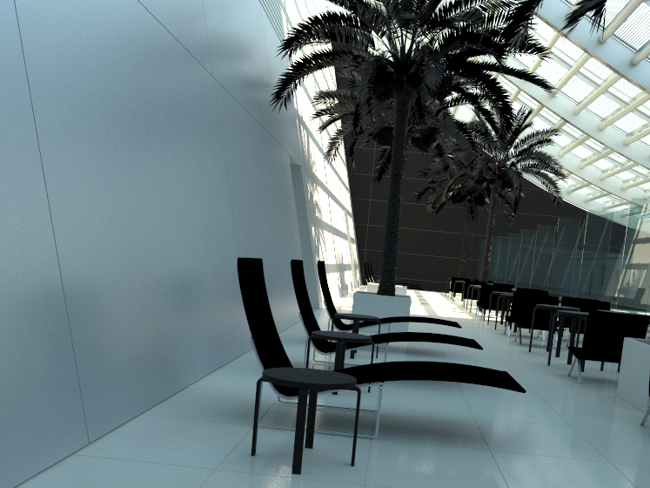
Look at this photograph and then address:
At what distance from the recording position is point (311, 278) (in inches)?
692

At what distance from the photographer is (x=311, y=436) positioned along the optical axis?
4.69 meters

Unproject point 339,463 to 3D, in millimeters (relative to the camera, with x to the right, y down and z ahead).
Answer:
(86, 1300, 4397)

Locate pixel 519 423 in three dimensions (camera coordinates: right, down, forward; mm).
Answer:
(1601, 1466, 6040)

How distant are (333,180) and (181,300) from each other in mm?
21245

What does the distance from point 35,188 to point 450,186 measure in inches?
943

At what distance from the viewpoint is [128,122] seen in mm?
6049

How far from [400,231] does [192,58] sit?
30.1m

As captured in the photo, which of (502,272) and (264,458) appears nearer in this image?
(264,458)

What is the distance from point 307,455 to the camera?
14.8 feet

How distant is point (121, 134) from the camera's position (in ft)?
19.2

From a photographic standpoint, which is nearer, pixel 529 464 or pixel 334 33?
pixel 529 464

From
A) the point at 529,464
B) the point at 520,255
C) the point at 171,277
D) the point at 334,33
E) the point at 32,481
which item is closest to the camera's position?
the point at 32,481

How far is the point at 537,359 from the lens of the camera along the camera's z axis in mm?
10991

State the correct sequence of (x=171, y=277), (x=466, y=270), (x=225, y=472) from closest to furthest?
(x=225, y=472) → (x=171, y=277) → (x=466, y=270)

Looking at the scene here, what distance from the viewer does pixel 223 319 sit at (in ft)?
26.5

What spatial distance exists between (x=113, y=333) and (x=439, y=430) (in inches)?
96.1

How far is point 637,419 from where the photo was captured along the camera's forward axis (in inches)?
263

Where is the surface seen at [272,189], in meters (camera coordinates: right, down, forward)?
(-0.86, -0.88, 12.91)

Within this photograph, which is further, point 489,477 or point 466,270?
point 466,270

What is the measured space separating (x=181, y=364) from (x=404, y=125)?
8.29 m

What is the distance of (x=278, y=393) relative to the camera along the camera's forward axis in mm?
5151

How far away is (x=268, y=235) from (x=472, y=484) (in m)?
7.95
